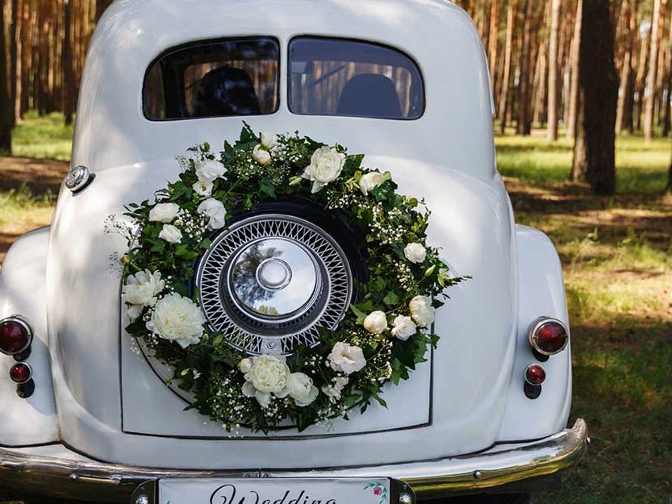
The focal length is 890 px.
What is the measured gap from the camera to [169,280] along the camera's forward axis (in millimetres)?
2860

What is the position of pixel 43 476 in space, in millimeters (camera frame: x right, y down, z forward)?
(-943, 724, 2880)

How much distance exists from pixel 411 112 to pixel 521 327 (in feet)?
3.34

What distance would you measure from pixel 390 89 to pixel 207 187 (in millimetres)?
1112

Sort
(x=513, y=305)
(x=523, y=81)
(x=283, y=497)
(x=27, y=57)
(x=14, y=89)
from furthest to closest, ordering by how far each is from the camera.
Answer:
(x=27, y=57)
(x=523, y=81)
(x=14, y=89)
(x=513, y=305)
(x=283, y=497)

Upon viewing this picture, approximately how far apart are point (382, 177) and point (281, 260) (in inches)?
18.2

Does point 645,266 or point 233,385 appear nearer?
point 233,385

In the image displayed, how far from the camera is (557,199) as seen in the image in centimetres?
1369

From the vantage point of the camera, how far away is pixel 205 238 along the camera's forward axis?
9.57 ft

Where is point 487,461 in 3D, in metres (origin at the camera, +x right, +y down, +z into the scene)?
(0.50, 0.69, 2.94)

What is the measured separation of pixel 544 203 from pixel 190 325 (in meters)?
11.3

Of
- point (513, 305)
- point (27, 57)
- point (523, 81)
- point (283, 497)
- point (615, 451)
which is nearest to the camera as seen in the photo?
point (283, 497)

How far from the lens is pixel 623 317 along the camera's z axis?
730cm

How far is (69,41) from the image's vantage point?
2956 cm

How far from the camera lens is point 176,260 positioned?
2891mm

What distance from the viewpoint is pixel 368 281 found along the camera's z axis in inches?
116

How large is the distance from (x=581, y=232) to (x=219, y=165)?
8.56 m

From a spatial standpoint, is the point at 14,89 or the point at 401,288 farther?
the point at 14,89

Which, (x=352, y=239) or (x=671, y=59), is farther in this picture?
(x=671, y=59)

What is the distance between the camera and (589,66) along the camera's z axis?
14316mm

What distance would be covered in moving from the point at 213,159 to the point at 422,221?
2.49ft

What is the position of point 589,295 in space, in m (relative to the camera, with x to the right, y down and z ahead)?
(2.21, 0.38, 7.77)

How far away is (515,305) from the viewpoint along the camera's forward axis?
3.32 m
